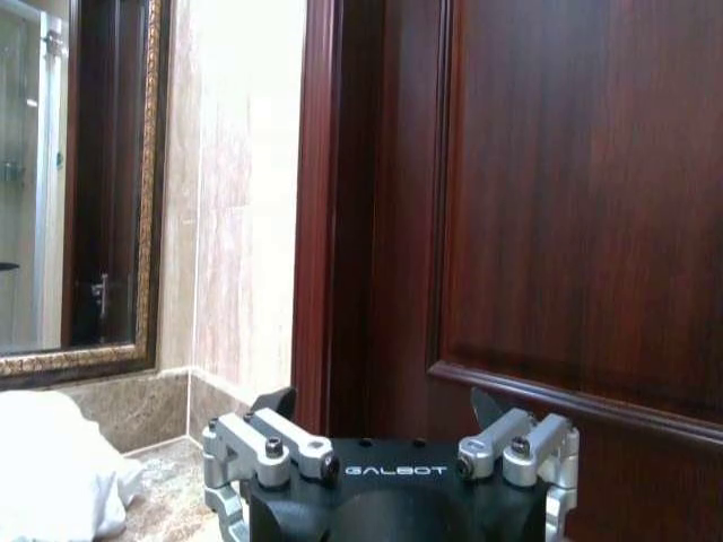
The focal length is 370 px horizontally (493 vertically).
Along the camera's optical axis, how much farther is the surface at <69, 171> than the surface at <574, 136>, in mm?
983 millimeters
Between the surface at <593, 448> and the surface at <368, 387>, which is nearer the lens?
The surface at <593, 448>
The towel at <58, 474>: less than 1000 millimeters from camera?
Yep
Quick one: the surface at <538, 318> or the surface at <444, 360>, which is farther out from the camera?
The surface at <444, 360>
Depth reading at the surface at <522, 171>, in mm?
482 millimeters
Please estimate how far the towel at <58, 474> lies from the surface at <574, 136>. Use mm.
742 millimeters
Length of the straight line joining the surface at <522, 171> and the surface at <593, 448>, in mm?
269 millimeters
